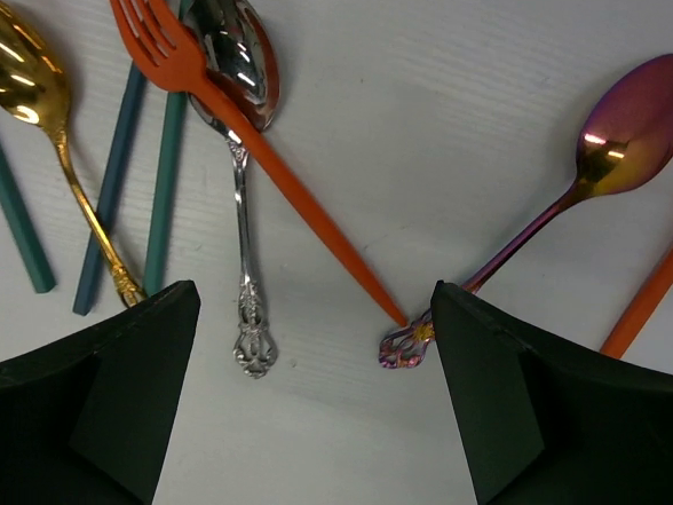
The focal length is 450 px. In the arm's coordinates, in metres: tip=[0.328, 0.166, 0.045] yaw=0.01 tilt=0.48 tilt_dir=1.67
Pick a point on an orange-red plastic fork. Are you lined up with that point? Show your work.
Orange-red plastic fork: at (161, 47)
Where the gripper would land: (318, 243)
Error right in the picture: about -0.049 m
Error up in the picture: about 0.076 m
Picture right, in the arm's axes = (cos(yaw), sin(yaw)) = (cos(0.01), sin(0.01)) = (1.000, 0.010)
Picture up, in the arm's axes = (-sin(yaw), cos(yaw)) = (-0.010, 1.000)
Move = error right * picture right + error up * picture up = -0.049 * (1.000, 0.010) + 0.076 * (-0.010, 1.000) = (-0.050, 0.076) m
Target = tip + move = (0.328, 0.166) + (-0.050, 0.076) = (0.278, 0.242) m
Length of the move = sqrt((-0.050)^2 + 0.076^2) = 0.091 m
Lined up (within 0.02 m)? 0.091 >= 0.02, so no
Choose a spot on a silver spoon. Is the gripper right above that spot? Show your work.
Silver spoon: at (226, 24)
Where the gripper would land: (318, 243)
Error right in the picture: about -0.026 m
Error up in the picture: about 0.082 m
Picture right, in the arm's axes = (cos(yaw), sin(yaw)) = (cos(0.01), sin(0.01)) = (1.000, 0.010)
Picture up, in the arm's axes = (-sin(yaw), cos(yaw)) = (-0.010, 1.000)
Move = error right * picture right + error up * picture up = -0.026 * (1.000, 0.010) + 0.082 * (-0.010, 1.000) = (-0.027, 0.082) m
Target = tip + move = (0.328, 0.166) + (-0.027, 0.082) = (0.301, 0.248) m
Length of the move = sqrt((-0.027)^2 + 0.082^2) = 0.086 m
Lined up (within 0.02 m)? 0.086 >= 0.02, so no
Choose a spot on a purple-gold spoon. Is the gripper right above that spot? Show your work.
Purple-gold spoon: at (630, 137)
Where the gripper would land: (318, 243)
Error right in the picture: about 0.106 m
Error up in the picture: about 0.046 m
Picture right, in the arm's axes = (cos(yaw), sin(yaw)) = (cos(0.01), sin(0.01)) = (1.000, 0.010)
Picture up, in the arm's axes = (-sin(yaw), cos(yaw)) = (-0.010, 1.000)
Move = error right * picture right + error up * picture up = 0.106 * (1.000, 0.010) + 0.046 * (-0.010, 1.000) = (0.106, 0.047) m
Target = tip + move = (0.328, 0.166) + (0.106, 0.047) = (0.434, 0.213) m
Length of the move = sqrt(0.106^2 + 0.047^2) = 0.116 m
Lined up (within 0.02 m)? 0.116 >= 0.02, so no
